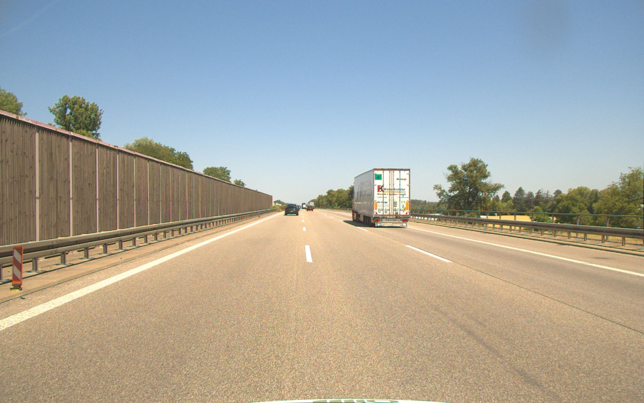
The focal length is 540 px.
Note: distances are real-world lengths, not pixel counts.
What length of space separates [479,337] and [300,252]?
11.3 metres

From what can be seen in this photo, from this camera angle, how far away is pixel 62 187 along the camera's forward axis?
49.2ft

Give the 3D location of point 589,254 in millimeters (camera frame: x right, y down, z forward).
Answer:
(8448, 1714, 17424)

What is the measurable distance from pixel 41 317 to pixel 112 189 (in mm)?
12323

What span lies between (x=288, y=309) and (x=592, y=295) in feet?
17.4

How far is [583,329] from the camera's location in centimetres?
666

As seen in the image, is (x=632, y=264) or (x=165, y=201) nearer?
(x=632, y=264)

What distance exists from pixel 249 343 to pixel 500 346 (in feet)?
8.92

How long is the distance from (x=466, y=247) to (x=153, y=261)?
1122 cm

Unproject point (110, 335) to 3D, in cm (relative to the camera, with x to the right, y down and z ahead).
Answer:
(-251, 151, 627)

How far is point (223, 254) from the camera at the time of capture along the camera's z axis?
16372mm

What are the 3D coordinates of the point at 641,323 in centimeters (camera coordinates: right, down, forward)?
(404, 154, 696)

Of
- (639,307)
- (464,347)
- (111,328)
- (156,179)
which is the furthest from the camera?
(156,179)

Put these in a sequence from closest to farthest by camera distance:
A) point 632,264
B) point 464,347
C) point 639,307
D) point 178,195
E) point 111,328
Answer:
point 464,347 < point 111,328 < point 639,307 < point 632,264 < point 178,195

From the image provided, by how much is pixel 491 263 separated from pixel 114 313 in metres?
9.77

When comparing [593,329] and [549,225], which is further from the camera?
[549,225]

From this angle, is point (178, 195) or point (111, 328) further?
point (178, 195)

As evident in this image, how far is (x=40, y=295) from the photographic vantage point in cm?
885

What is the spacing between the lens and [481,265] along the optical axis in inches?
535

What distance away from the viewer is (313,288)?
9.89 metres

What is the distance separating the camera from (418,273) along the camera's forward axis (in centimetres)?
1195

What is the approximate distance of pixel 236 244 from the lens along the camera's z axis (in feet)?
66.4

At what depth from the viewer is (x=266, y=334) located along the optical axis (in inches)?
250
